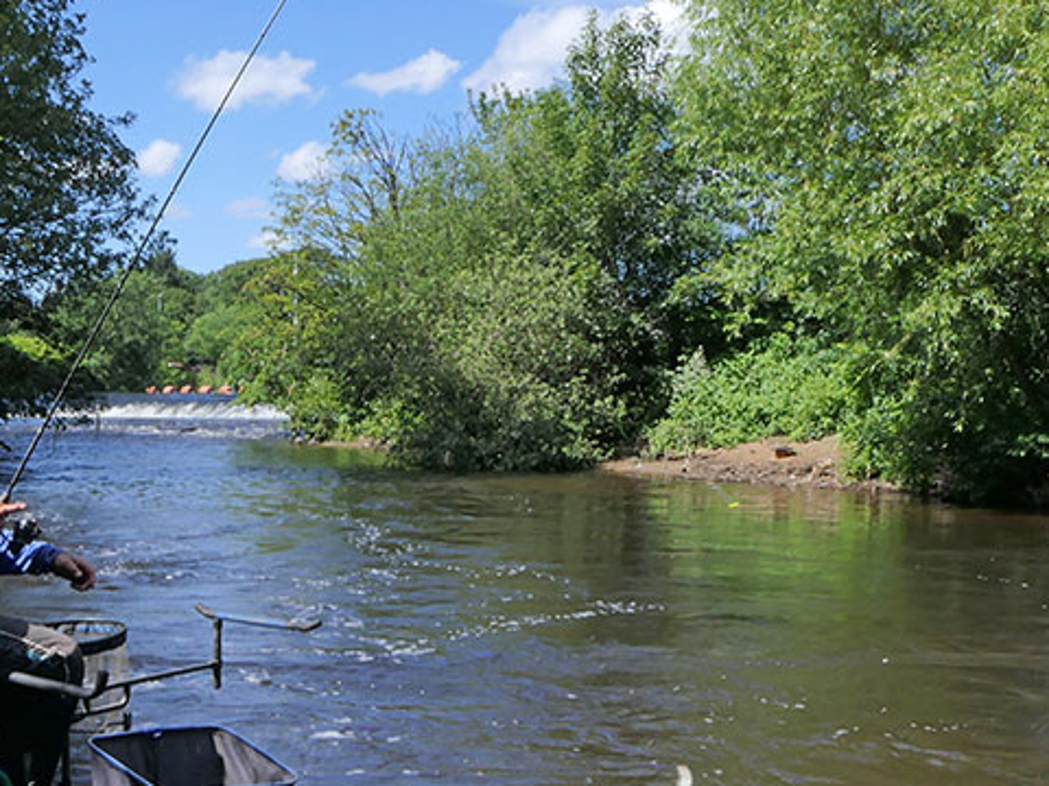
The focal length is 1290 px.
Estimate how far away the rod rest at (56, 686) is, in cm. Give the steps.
Edge pixels: (6, 680), (101, 692)
True size ~ 35.1 cm
Size in the image = sqrt((101 - 6)**2 + (692 - 680)**2) = 96 px
Distance = focal length * true size / size in the image = 1290 * 35.1 / 96 = 471.7 cm
